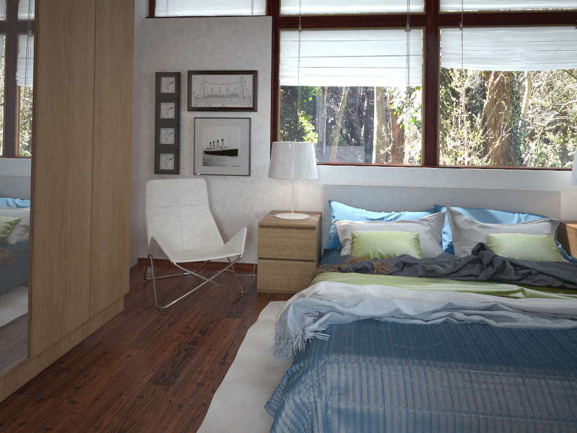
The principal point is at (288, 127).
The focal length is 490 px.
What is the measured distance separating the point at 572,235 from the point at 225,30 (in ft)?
10.5

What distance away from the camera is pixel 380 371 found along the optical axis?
184 cm

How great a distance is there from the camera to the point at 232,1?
14.5ft

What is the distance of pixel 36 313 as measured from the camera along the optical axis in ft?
6.71

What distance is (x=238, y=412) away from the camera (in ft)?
6.59

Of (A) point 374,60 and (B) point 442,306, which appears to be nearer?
(B) point 442,306

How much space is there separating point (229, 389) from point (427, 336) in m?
0.90

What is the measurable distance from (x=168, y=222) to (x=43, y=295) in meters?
1.66

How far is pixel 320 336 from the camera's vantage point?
6.90 feet

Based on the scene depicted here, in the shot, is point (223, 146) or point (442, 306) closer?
point (442, 306)

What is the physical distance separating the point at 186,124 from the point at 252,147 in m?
0.63

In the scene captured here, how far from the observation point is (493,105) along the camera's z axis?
414 centimetres

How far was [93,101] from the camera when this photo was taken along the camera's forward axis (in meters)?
2.48

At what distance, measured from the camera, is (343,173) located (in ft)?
13.6

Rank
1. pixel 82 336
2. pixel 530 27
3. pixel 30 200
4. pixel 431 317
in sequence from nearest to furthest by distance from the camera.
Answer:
pixel 30 200 → pixel 431 317 → pixel 82 336 → pixel 530 27

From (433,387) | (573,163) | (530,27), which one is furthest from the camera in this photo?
(530,27)

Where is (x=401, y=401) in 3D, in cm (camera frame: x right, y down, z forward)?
(40, 97, 174)

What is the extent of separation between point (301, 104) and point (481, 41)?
1606 mm

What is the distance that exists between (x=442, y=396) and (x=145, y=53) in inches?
142

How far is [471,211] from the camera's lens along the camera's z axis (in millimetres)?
3829

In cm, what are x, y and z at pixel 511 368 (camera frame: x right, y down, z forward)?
(83, 90, 184)

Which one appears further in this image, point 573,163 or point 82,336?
point 573,163

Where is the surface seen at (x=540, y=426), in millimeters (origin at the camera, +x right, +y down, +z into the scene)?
(848, 1006, 1653)
